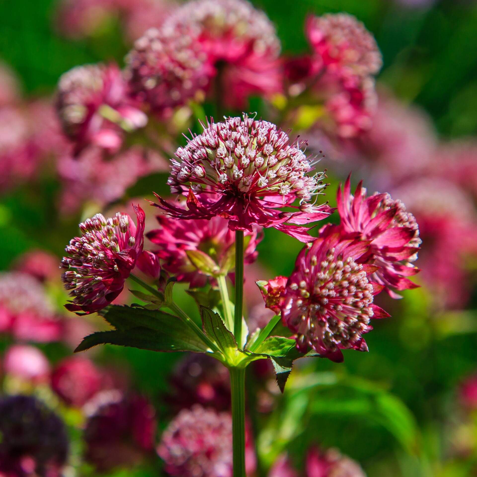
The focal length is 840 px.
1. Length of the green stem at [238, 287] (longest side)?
Along its longest axis, the green stem at [238, 287] measures 0.8 inches.
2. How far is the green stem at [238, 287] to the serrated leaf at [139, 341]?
The Euclidean distance from the green stem at [238, 287] to the serrated leaf at [139, 341] measures 0.8 inches.
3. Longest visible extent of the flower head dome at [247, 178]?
The estimated length of the flower head dome at [247, 178] is 1.2 inches.
